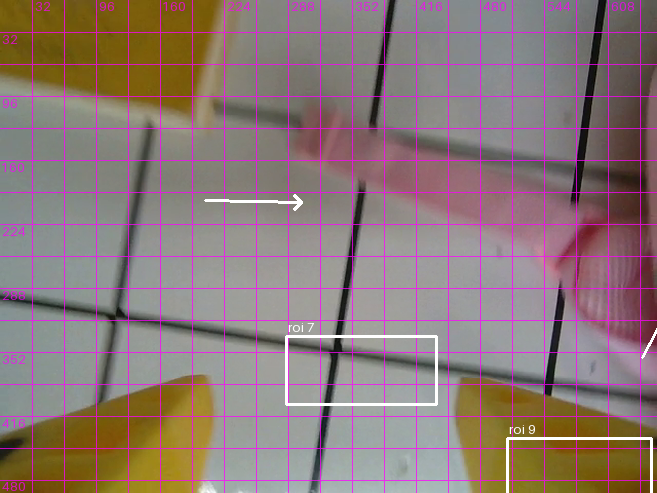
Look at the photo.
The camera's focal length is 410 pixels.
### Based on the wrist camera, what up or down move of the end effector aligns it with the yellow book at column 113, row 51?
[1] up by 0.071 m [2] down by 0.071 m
1

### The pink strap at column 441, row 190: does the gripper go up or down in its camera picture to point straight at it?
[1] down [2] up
2

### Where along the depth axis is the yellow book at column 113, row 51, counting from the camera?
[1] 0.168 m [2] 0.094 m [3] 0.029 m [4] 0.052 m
1

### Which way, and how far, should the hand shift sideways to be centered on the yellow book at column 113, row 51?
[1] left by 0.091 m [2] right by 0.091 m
1

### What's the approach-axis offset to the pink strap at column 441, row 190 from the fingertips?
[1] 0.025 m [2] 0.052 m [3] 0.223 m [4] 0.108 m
4

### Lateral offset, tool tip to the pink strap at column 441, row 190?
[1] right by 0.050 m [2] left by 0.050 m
1

